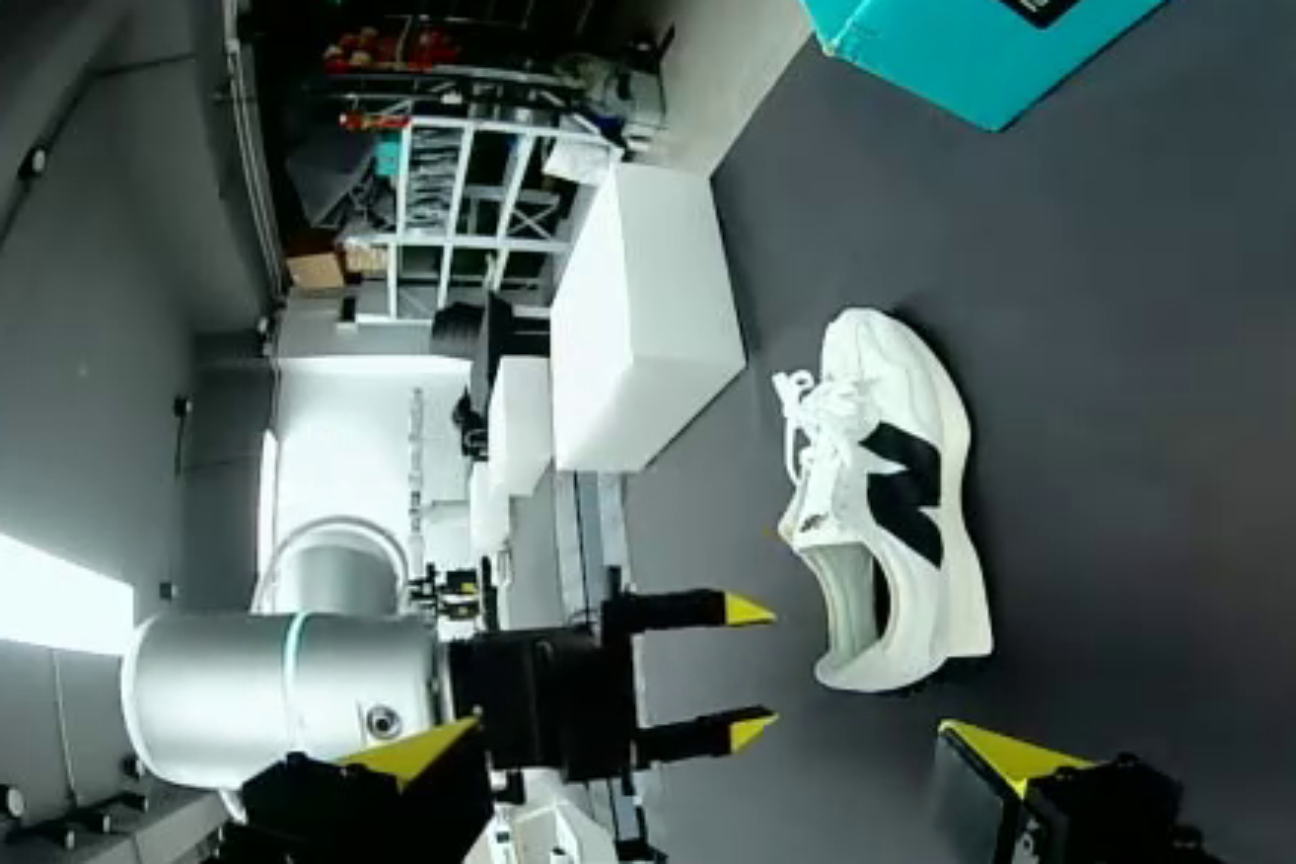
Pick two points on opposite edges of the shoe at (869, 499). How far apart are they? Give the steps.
Real size ~ 12.1 cm
Endpoints: (788, 509), (959, 490)
Size in pixels = sqrt((959 - 788)**2 + (509 - 490)**2) = 172 px
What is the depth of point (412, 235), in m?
3.536
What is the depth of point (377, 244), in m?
3.553
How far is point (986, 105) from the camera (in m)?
0.334
